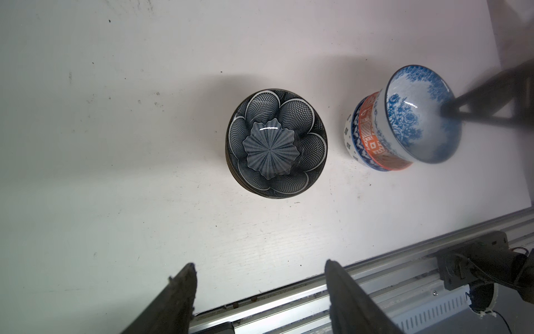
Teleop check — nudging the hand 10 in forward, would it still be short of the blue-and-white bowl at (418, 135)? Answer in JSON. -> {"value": false}
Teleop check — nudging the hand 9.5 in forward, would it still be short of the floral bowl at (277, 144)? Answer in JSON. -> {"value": false}
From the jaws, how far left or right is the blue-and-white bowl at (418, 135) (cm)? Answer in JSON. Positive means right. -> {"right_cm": 21.9}
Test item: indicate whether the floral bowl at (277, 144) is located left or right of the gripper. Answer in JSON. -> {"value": "right"}
